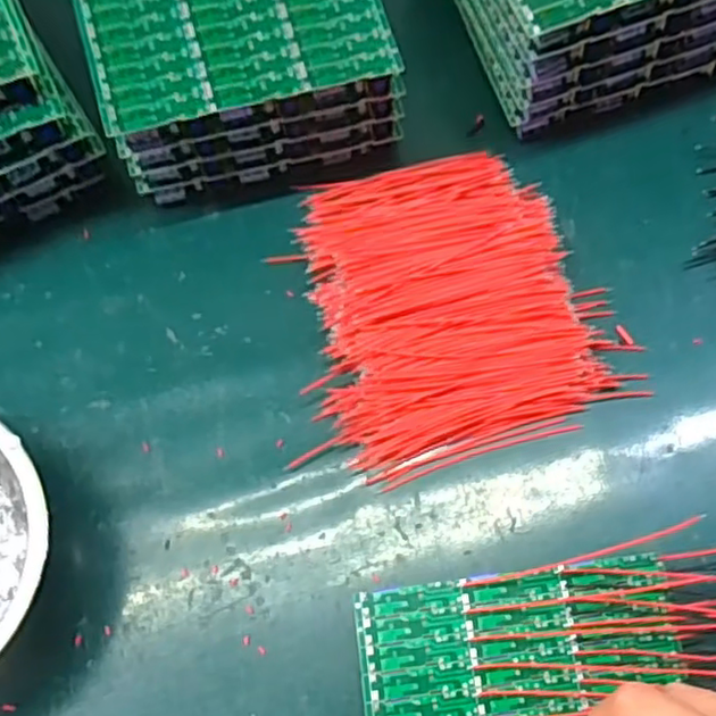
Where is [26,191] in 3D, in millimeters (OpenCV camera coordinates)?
(-144, -67, 358)

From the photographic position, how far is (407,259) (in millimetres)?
332

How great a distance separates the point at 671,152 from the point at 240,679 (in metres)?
0.318

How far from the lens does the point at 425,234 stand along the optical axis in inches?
13.25

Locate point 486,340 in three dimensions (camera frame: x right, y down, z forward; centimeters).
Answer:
(5.8, -0.5, 31.6)

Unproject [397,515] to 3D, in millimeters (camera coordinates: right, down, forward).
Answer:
(18, 70, 299)

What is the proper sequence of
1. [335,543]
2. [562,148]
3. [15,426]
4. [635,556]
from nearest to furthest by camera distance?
[635,556], [335,543], [15,426], [562,148]

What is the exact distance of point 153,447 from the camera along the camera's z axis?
0.325 metres

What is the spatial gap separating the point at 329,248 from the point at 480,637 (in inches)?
7.32

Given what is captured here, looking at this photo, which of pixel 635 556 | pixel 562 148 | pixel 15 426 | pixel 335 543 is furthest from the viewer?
pixel 562 148

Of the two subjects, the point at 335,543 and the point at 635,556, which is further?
the point at 335,543

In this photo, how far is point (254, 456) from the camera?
317mm

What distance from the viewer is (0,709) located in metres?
0.277

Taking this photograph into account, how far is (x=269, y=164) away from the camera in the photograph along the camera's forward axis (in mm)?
369

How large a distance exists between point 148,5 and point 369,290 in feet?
0.499

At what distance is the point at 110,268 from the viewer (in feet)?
1.196

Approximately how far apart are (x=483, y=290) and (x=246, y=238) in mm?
119

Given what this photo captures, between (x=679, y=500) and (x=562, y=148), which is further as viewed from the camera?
(x=562, y=148)

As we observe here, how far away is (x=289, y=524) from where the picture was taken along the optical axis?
0.994 feet

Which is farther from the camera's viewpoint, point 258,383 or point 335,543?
point 258,383

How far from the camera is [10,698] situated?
0.279 m

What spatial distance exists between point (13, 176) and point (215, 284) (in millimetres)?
91

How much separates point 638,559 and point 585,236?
0.160 meters
